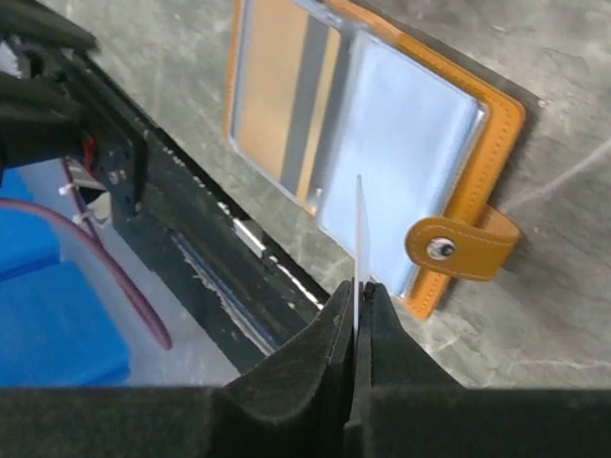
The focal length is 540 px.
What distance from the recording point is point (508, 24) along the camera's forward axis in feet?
0.55

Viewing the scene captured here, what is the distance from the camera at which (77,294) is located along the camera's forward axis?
1.957ft

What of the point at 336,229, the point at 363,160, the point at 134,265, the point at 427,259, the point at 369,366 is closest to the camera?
the point at 369,366

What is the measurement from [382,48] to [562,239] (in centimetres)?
9.7

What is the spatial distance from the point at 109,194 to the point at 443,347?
0.33 meters

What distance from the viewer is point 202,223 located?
1.225 feet

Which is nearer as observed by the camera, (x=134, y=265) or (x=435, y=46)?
(x=435, y=46)

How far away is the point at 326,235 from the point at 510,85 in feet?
0.42

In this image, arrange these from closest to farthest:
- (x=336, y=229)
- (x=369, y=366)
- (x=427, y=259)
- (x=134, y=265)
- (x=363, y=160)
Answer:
1. (x=369, y=366)
2. (x=427, y=259)
3. (x=363, y=160)
4. (x=336, y=229)
5. (x=134, y=265)

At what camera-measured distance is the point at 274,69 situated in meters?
0.25

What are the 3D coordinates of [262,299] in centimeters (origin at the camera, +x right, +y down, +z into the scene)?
(-2.6, 4.4, 34.7)

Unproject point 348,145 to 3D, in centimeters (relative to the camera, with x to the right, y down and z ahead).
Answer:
(1.9, -3.5, 23.0)

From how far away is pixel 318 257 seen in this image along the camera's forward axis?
0.29 m

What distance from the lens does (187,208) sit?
0.38 metres

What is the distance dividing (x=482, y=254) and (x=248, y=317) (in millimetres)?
212

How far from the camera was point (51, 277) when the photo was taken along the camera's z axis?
0.60 m

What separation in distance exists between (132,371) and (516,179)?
50.9 cm

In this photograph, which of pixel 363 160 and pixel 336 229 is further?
pixel 336 229

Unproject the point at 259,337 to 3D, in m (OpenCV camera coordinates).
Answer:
(-0.028, 0.069, 0.355)

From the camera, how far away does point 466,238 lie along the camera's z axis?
0.571ft

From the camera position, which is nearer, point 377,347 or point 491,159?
point 377,347

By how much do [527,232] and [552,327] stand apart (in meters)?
0.04

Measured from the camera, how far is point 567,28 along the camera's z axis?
153 mm
